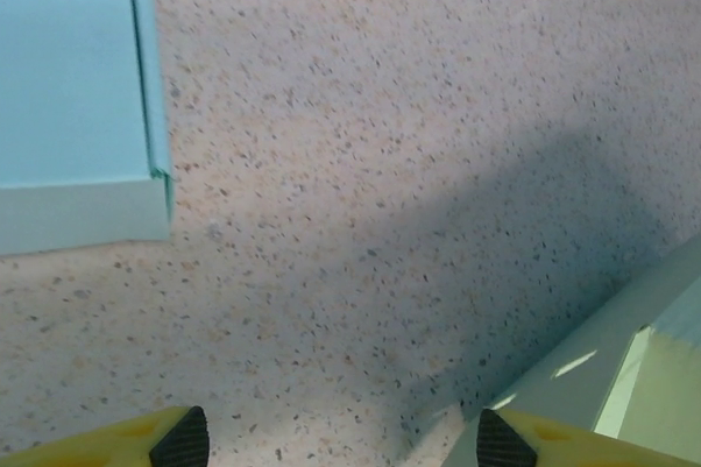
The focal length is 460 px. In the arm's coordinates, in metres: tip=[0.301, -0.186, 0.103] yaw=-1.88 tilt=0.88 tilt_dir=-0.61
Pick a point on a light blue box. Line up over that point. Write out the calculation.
Light blue box: at (69, 158)
Where the gripper would land: (263, 433)
Gap right in the image ≈ -0.075 m
Gap up in the image ≈ 0.082 m
Image right, in the arm's axes = (cos(yaw), sin(yaw)) = (cos(-1.88), sin(-1.88)) = (-0.304, -0.953)
Image up, in the arm's axes = (-sin(yaw), cos(yaw)) = (0.953, -0.304)
Move = gap right · image right + gap up · image up = -0.075 · (-0.304, -0.953) + 0.082 · (0.953, -0.304) = (0.101, 0.047) m
New position = tip + move = (0.301, -0.186) + (0.101, 0.047) = (0.402, -0.139) m
Length of the move = √(0.101² + 0.047²) = 0.111 m
Already lined up (within 0.02 m)? 0.111 ≥ 0.02, so no
